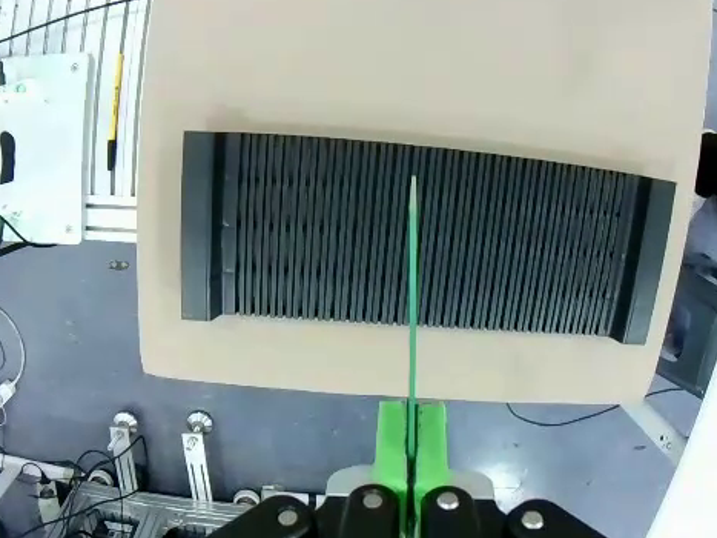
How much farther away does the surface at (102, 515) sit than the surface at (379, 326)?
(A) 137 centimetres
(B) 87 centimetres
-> B
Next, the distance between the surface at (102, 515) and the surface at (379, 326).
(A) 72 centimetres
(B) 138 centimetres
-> B
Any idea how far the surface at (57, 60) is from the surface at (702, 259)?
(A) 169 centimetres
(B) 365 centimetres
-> A
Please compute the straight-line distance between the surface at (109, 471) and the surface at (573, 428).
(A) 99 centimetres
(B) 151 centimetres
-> B
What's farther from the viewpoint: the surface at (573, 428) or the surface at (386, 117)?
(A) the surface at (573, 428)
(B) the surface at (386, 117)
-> A
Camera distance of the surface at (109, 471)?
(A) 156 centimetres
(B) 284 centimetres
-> A
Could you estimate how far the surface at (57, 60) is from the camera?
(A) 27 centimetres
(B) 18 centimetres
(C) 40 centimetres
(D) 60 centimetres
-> D
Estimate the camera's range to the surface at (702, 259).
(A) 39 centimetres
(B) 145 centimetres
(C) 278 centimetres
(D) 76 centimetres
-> B
